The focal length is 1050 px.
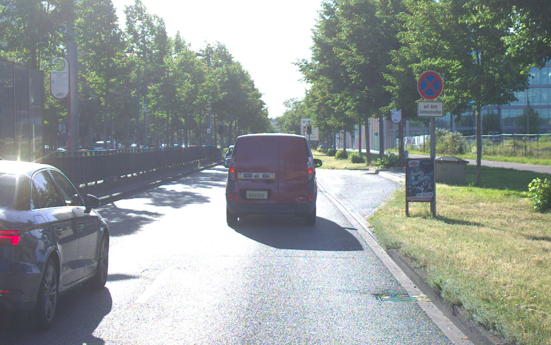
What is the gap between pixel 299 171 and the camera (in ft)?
63.6

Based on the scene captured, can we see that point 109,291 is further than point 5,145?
No

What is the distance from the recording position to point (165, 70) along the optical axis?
143 feet

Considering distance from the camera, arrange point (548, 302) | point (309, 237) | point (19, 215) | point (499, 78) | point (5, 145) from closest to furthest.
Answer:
point (19, 215) → point (548, 302) → point (309, 237) → point (5, 145) → point (499, 78)

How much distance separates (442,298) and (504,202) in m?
15.6

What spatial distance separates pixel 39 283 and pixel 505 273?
526 centimetres

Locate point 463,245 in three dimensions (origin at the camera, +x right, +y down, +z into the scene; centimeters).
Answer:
(253, 98, 1412)

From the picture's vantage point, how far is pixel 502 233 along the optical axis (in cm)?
1680

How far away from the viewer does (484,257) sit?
12.6 m

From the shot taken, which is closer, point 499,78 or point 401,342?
point 401,342

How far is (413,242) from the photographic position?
48.4 ft

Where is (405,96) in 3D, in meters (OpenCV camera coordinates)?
(5.49, -3.20, 44.44)

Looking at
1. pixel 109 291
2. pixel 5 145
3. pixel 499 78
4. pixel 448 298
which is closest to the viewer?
pixel 448 298

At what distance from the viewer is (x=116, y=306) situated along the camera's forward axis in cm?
1026

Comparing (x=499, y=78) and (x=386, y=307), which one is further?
(x=499, y=78)

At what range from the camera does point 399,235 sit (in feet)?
52.4

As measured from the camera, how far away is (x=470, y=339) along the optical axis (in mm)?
8657

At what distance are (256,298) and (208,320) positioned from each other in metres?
1.58

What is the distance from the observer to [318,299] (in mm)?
10866

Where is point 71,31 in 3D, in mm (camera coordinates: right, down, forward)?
(-4699, -3238, 24280)

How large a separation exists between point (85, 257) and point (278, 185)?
383 inches

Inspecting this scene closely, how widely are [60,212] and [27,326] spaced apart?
1717 millimetres

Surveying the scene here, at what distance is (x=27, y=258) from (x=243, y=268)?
18.6 feet
